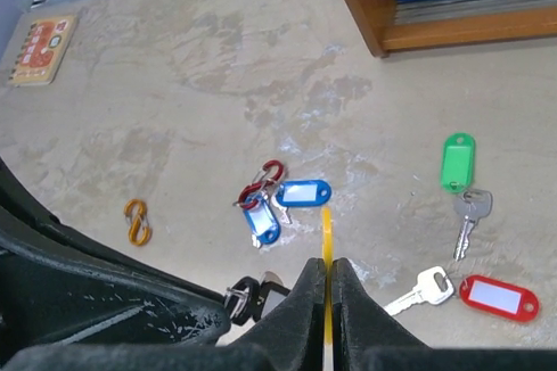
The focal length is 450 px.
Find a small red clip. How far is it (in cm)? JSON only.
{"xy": [262, 179], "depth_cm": 39.3}
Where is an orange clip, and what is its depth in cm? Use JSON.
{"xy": [137, 222], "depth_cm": 43.2}
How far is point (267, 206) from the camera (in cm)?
37.9
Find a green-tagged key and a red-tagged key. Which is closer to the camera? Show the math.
Green-tagged key: pixel (457, 162), depth ≈ 32.6 cm
Red-tagged key: pixel (500, 296), depth ≈ 28.3 cm
Compare the depths: 28.3 < 32.6
Closer: red-tagged key
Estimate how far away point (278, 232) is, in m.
0.369
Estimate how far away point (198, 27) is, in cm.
49.9
